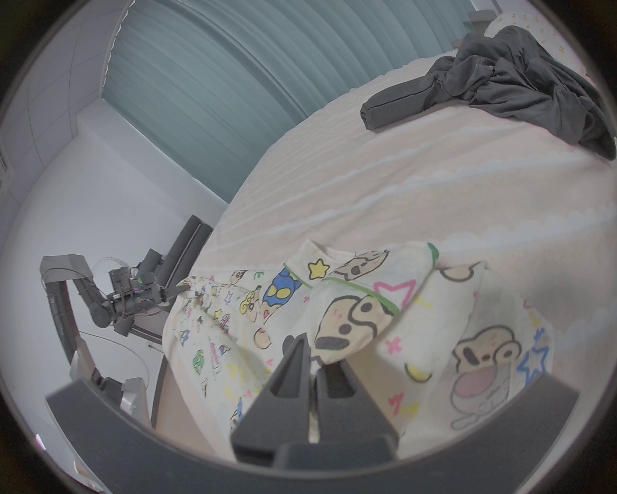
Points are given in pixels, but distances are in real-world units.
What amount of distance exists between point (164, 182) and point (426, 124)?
8.200 feet

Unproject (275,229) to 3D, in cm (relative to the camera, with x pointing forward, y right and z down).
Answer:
(29.9, -5.9, -3.2)

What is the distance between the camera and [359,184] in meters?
0.21

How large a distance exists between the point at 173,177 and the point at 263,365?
97.54 inches

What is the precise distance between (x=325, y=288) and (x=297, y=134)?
2.980ft

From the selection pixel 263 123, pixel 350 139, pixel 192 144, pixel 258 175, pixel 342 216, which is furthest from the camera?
pixel 192 144

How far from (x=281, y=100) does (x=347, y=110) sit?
39.02 inches

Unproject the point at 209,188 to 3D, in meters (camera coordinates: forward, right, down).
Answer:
(2.060, -1.409, -0.828)

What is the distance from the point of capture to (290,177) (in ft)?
1.36

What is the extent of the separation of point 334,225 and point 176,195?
7.766 ft

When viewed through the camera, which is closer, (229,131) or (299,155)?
(299,155)

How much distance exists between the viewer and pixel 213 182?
195.3 cm

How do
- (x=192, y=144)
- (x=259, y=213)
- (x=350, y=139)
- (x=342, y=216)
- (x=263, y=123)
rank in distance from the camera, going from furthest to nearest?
(x=192, y=144), (x=263, y=123), (x=259, y=213), (x=350, y=139), (x=342, y=216)

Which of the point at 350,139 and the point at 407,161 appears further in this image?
the point at 350,139

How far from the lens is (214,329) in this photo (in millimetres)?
203

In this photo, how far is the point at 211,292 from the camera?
302 mm

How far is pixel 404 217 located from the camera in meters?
0.14

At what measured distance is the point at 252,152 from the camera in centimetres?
157.6

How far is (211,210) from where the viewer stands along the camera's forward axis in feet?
6.80

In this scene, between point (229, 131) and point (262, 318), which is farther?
point (229, 131)

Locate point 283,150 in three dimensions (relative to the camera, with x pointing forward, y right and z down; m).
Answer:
(0.721, -0.118, -0.461)

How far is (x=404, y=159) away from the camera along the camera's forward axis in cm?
18.1

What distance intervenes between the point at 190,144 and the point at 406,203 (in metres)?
2.27
